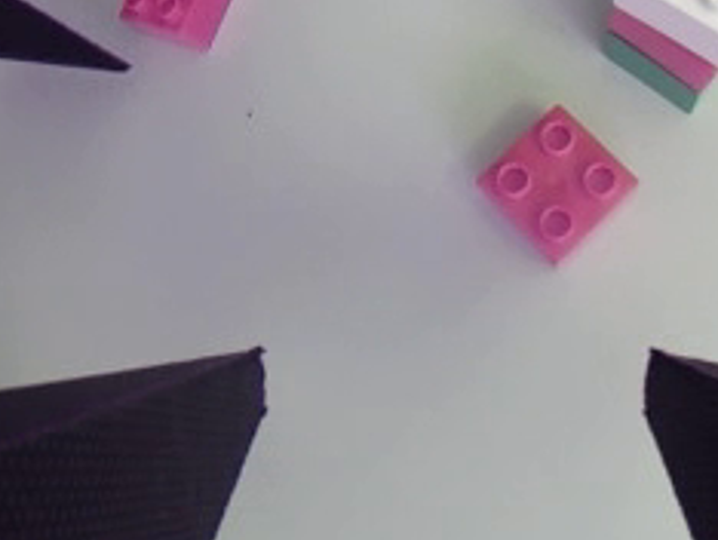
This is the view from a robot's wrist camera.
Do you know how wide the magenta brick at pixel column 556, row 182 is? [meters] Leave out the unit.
0.031
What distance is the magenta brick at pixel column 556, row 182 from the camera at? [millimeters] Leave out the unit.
190
